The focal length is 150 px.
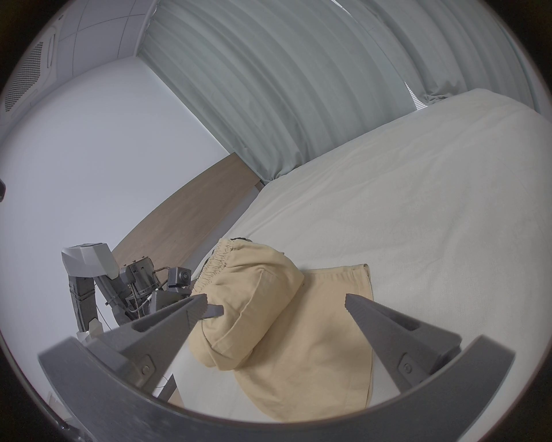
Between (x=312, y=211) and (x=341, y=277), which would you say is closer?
(x=341, y=277)

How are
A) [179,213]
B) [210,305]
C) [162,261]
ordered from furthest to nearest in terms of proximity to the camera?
[179,213] > [162,261] > [210,305]

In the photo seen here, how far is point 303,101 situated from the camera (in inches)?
33.99

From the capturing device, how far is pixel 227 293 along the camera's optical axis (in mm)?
173

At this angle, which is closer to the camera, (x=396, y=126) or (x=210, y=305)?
(x=210, y=305)

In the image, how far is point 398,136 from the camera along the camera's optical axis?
47.9 centimetres

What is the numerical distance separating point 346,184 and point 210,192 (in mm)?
1017

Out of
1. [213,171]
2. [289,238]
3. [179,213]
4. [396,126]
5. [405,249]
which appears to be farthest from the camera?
[213,171]

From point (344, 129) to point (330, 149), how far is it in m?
0.19

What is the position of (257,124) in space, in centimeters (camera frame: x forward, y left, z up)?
(111.6, 15.4, 82.0)

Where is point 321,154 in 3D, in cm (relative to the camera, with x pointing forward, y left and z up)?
(109.9, -37.0, 53.6)

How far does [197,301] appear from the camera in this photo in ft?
0.25

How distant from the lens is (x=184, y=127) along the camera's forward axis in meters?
1.15

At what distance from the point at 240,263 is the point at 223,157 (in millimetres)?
1443

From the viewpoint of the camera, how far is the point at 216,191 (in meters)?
1.18

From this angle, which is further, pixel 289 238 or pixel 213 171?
pixel 213 171

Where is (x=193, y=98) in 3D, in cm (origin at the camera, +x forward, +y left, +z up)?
(106.9, 79.2, 119.3)

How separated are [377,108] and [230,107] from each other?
3.780 feet

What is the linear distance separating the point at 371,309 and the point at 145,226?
3.751 feet

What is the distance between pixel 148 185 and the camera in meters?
0.87

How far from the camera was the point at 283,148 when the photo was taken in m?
1.19

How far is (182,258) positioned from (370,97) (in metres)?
1.61

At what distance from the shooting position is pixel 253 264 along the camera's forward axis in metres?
0.20
